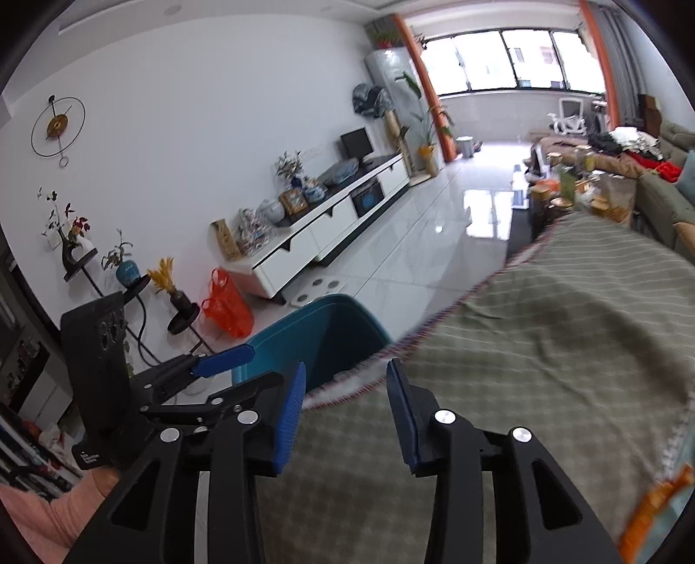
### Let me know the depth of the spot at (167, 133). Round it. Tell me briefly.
Approximately 1.1 m.

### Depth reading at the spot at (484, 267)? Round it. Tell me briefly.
About 1.3 m.

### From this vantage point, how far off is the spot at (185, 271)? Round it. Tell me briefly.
Around 1.3 m.

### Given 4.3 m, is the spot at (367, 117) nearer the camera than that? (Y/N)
Y

